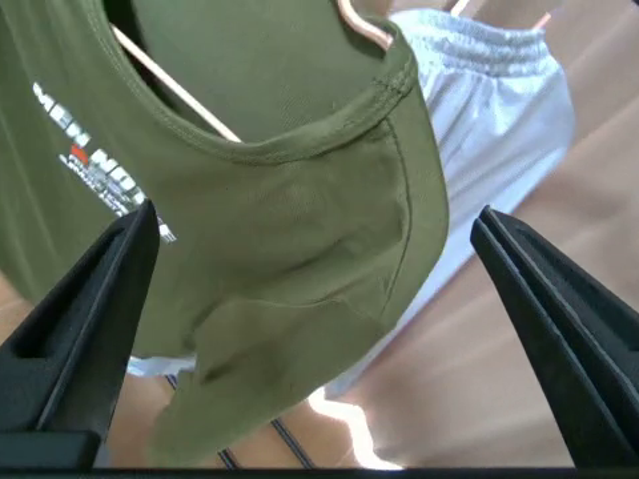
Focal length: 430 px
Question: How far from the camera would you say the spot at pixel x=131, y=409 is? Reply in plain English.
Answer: The range from the camera to the spot at pixel x=131, y=409 is 968 millimetres.

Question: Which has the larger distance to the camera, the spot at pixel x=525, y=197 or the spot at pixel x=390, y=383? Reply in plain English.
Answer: Checking the spot at pixel x=525, y=197 against the spot at pixel x=390, y=383, the farther from the camera turns out to be the spot at pixel x=390, y=383.

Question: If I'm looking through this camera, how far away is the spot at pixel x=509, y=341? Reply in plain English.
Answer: Seen from the camera, the spot at pixel x=509, y=341 lies at a depth of 818 millimetres.

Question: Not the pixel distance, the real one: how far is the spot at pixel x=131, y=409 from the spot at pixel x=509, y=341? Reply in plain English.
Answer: The estimated distance from the spot at pixel x=509, y=341 to the spot at pixel x=131, y=409 is 818 millimetres.

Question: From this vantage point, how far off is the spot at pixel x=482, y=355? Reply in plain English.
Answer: Looking through the camera, the spot at pixel x=482, y=355 is about 875 millimetres away.

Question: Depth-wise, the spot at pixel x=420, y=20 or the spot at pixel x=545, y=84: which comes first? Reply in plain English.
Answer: Measured from the camera, the closer of the spot at pixel x=420, y=20 and the spot at pixel x=545, y=84 is the spot at pixel x=420, y=20.

